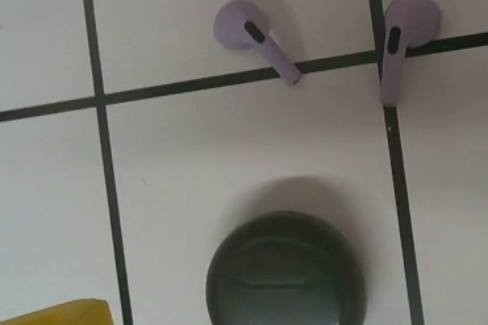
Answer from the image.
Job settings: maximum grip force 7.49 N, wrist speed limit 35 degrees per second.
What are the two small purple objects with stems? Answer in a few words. A pair of wireless earbuds
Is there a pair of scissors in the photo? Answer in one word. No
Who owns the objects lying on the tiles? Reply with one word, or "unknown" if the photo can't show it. Unknown
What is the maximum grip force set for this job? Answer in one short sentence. The maximum grip force is 7.49 N.
